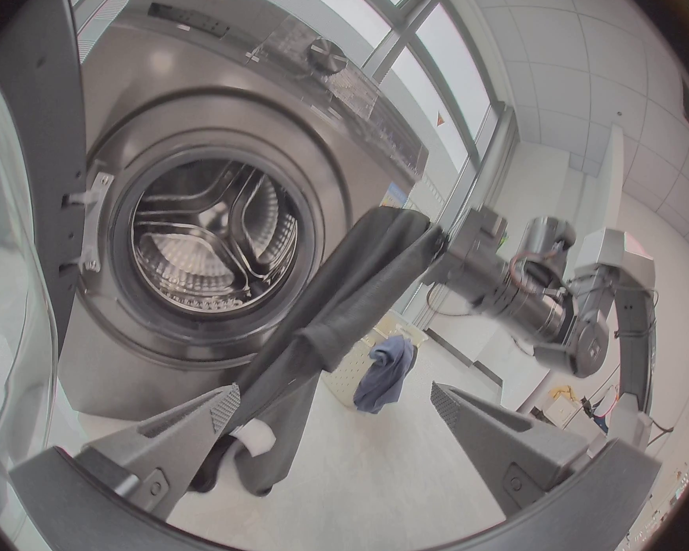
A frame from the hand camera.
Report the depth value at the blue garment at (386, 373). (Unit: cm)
62.1 centimeters or so.

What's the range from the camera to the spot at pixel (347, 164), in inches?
Roughly 12.3 inches.

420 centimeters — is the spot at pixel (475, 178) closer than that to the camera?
Yes.

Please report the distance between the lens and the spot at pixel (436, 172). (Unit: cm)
Around 164.7 centimeters.

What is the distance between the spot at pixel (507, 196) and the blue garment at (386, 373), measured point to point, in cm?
About 254.7 centimeters.

